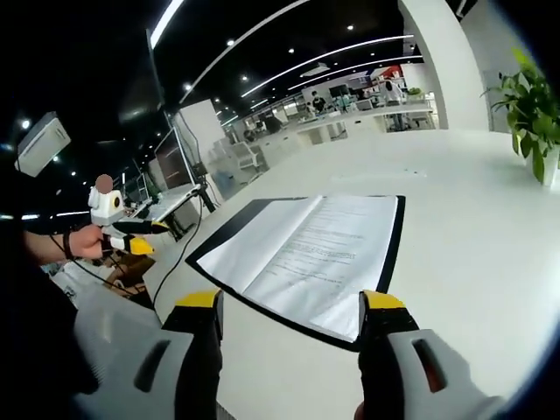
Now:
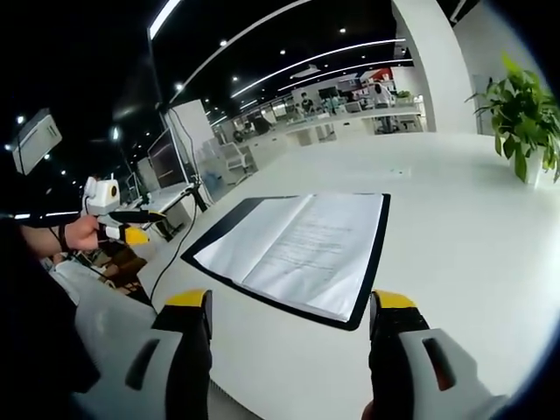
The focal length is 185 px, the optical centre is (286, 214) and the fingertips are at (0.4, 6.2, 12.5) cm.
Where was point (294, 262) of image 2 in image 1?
[299, 272]
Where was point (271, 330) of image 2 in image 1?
[271, 346]
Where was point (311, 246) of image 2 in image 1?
[318, 254]
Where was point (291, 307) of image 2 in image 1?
[294, 322]
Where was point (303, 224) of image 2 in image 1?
[311, 229]
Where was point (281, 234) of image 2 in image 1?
[287, 240]
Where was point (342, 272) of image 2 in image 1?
[351, 286]
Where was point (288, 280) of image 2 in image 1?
[292, 293]
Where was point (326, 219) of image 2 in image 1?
[336, 224]
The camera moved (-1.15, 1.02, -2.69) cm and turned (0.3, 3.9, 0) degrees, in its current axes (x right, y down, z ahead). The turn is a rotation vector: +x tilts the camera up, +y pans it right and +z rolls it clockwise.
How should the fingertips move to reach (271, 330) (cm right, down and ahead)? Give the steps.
Same point in image 1: (271, 346)
Lens distortion: too large to triangulate
Estimated depth ~ 21.2 cm
Right of the camera ~ -2.0 cm
Down from the camera ~ 15.5 cm
Offset = (right, down, depth) - fingertips = (-2.0, 15.5, 21.2) - (0.4, 6.2, 12.5) = (-2.4, 9.3, 8.7) cm
Between the fingers? no
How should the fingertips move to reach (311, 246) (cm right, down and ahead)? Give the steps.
Same point in image 1: (318, 254)
Lens distortion: small
Corrected for the turn = (318, 254) rotated by (-0.3, -3.9, 0) degrees = (305, 255)
Parallax in y = 255 - 246 = 9 px, too small to triangulate
Estimated depth ~ 32.0 cm
Right of the camera ~ 4.2 cm
Down from the camera ~ 5.7 cm
Offset = (right, down, depth) - fingertips = (4.2, 5.7, 32.0) - (0.4, 6.2, 12.5) = (3.8, -0.5, 19.5) cm
Between the fingers? no
